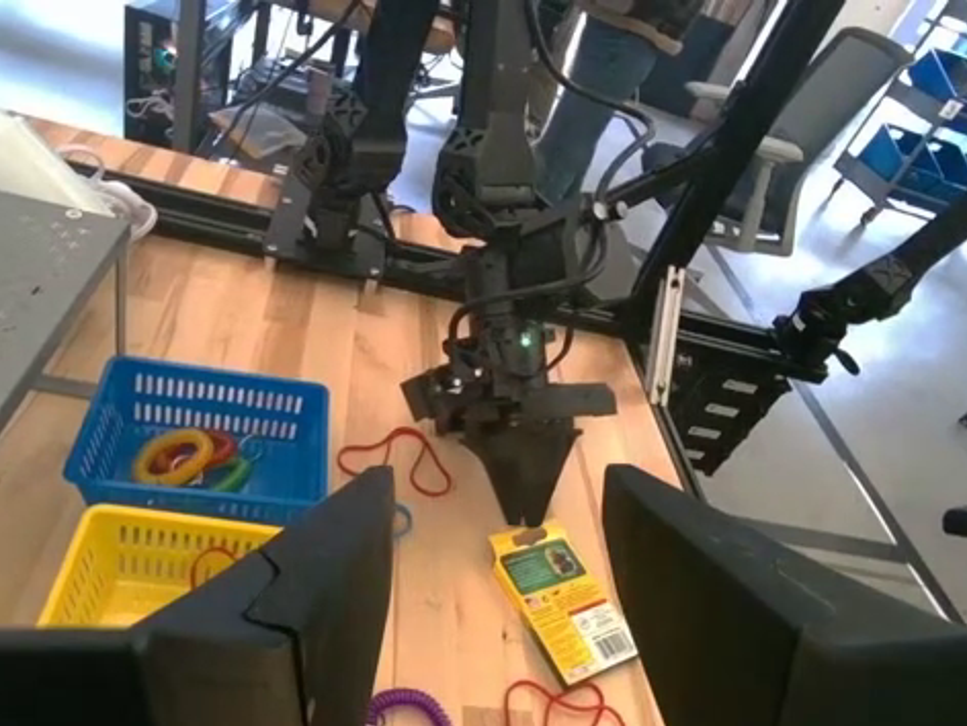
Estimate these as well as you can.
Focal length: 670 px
From the camera, how far is the blue basket located at (158, 396)? (in centimeters)
48 centimetres
how much further does the gripper need to advance to be level with the yellow basket located at (136, 546)
(in centimeters)
23 centimetres
What lateral and vertical jog brings the TCP onto the line toward the yellow basket located at (136, 546)? (in centimeters)
left by 19 centimetres / down by 17 centimetres
To grab the blue basket located at (158, 396), do I steer left or right?
left
